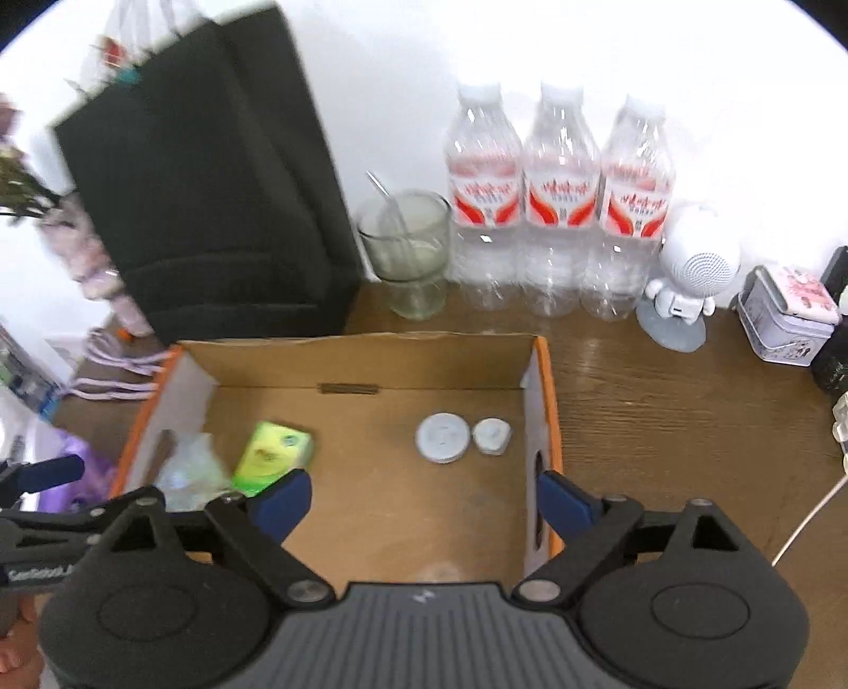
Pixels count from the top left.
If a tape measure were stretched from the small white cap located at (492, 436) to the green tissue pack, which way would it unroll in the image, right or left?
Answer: left
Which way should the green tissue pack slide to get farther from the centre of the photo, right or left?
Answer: left
